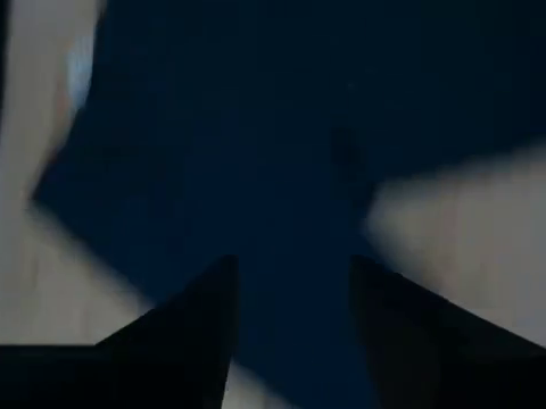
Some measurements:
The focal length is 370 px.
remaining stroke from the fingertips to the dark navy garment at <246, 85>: 14.1 cm
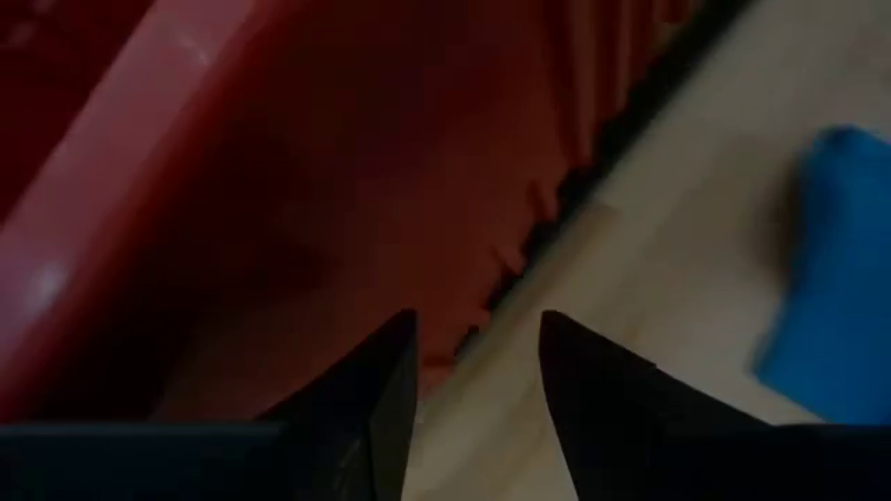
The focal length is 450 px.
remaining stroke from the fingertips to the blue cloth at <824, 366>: 8.4 cm
